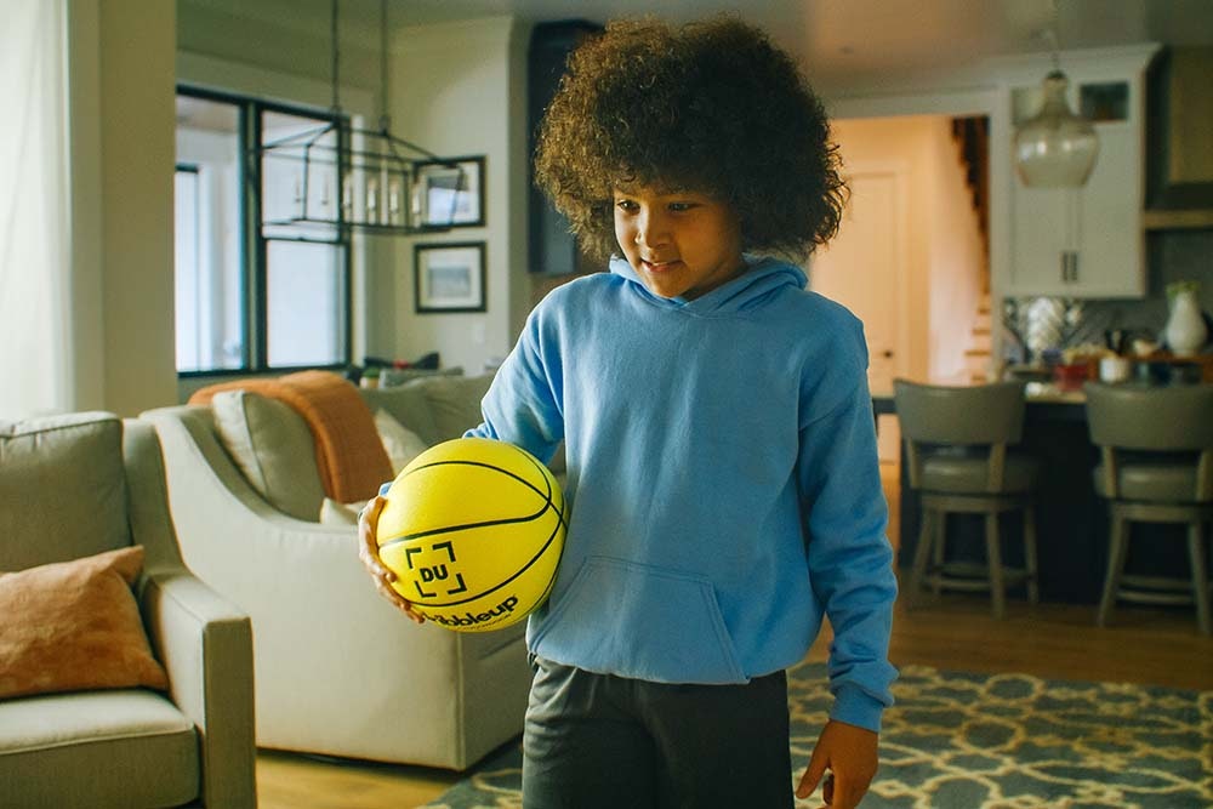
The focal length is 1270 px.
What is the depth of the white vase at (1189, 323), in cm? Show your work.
Edge pixels: (1186, 289), (1186, 357)
Real size ≈ 37.7 cm
Size in pixels = 357 − 289 = 68 px
Depth = focal length × real size ÷ size in pixels = 1270 × 37.7 ÷ 68 = 704.1 cm
